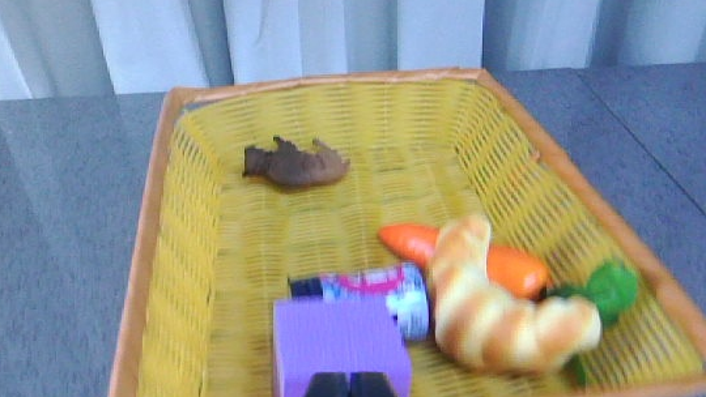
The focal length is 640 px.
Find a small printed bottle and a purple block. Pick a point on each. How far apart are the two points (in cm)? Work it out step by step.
Small printed bottle: at (399, 284), depth ≈ 37.3 cm
Purple block: at (341, 336), depth ≈ 31.8 cm
Offset across the image ≈ 4.1 cm
Depth offset = 37.3 - 31.8 = 5.5 cm
Total distance = √(offset across the image² + depth offset²) = √(4.1² + 5.5²) = 6.9 cm
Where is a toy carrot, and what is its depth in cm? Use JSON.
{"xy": [513, 268], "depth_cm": 38.8}
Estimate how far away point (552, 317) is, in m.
0.334
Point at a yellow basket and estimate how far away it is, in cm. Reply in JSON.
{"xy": [439, 144], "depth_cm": 58.6}
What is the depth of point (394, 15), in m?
0.696
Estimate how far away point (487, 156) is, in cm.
52.9
